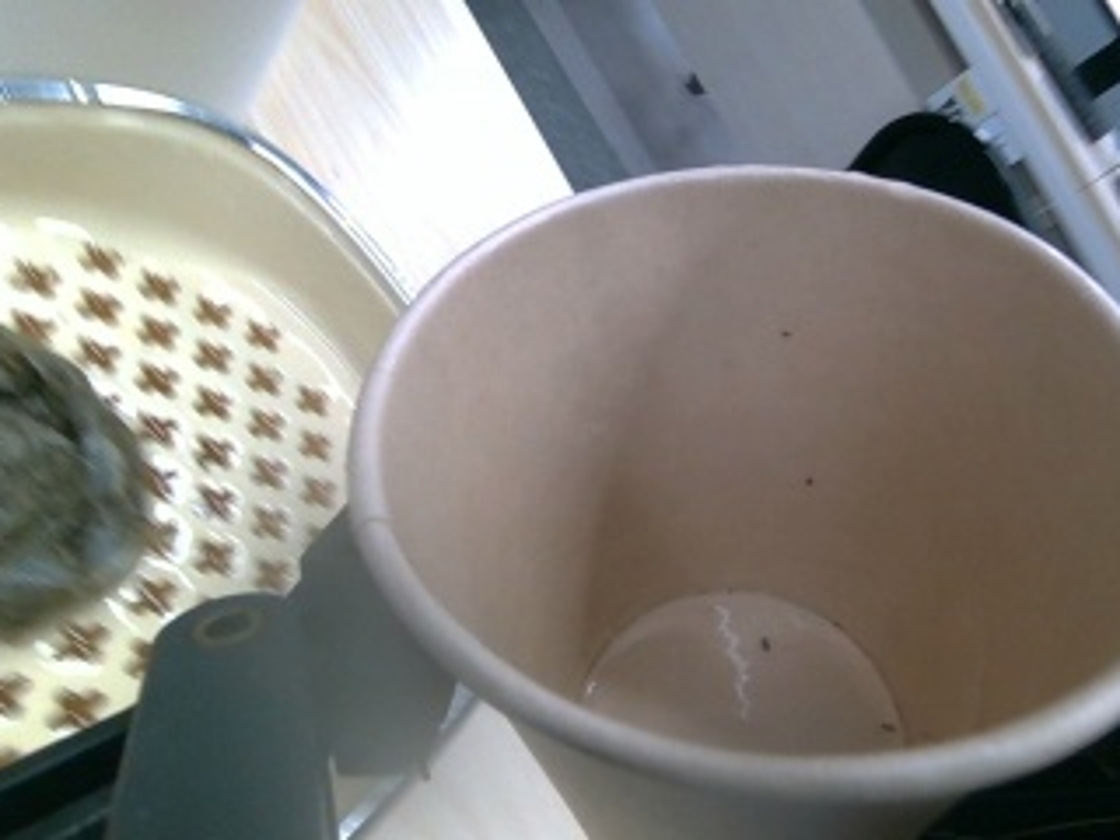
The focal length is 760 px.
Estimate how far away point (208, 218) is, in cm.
16.8
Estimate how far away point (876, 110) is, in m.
1.375
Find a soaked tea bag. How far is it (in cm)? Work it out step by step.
Location: (29, 456)
Edge pixels: (33, 344), (33, 624)
Size in pixels = 624 - 344 = 280 px
Physical size ≈ 4.8 cm
Depth = focal length * physical size / size in pixels = 760 * 4.8 / 280 = 13.0 cm
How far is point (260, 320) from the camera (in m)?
0.176
